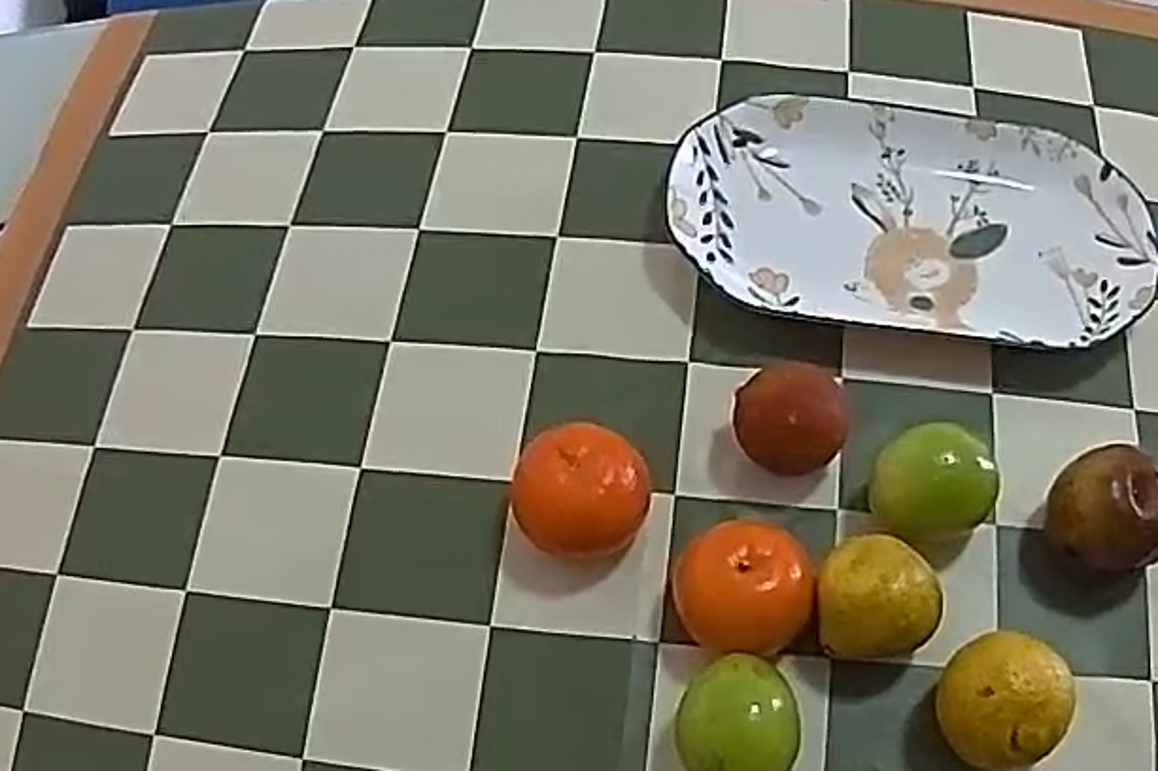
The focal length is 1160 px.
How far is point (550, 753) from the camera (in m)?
0.53
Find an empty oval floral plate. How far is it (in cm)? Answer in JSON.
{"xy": [915, 218], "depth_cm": 64.0}
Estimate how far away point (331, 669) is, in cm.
53.9
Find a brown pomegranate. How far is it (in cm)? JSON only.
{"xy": [1113, 511], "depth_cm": 51.8}
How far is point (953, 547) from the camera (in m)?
0.57
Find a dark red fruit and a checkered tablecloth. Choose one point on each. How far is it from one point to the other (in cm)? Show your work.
Dark red fruit: pixel (792, 416), depth ≈ 53.9 cm
Checkered tablecloth: pixel (386, 762), depth ≈ 52.3 cm
Gap in the image plane ≈ 25.0 cm
Depth gap = 53.9 - 52.3 = 1.6 cm
Distance = √(gap in the image plane² + depth gap²) = √(25.0² + 1.6²) = 25.1 cm
